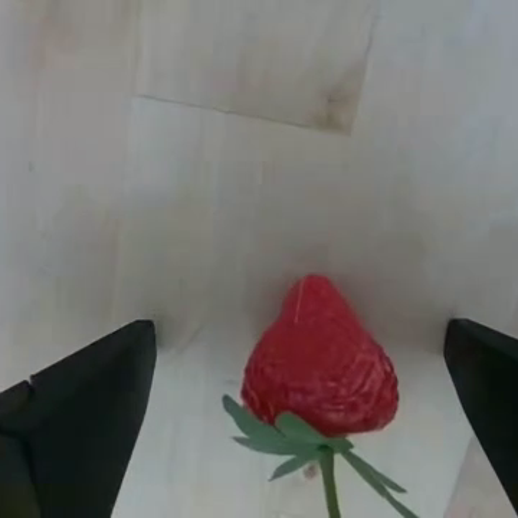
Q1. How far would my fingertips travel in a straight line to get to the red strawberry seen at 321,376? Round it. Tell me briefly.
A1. 3 cm away.

